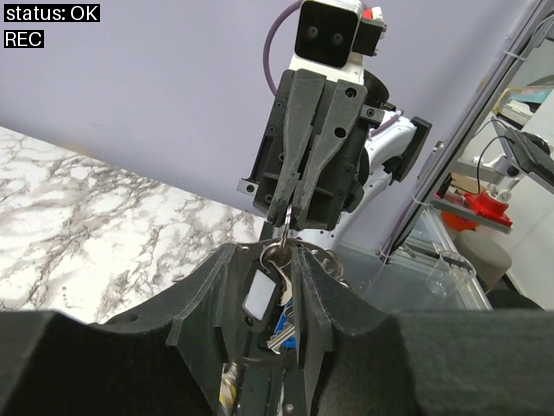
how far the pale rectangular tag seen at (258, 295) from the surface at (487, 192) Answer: Roughly 143.4 cm.
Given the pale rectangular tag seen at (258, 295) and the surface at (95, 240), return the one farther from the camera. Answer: I'd go with the surface at (95, 240).
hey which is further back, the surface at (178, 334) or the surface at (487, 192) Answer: The surface at (487, 192) is farther.
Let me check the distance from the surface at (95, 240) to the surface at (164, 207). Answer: 17.4 cm or so.
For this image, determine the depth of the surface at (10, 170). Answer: I'd say 69.2 cm.
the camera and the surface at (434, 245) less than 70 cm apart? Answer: no
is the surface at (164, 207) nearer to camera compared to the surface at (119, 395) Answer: no
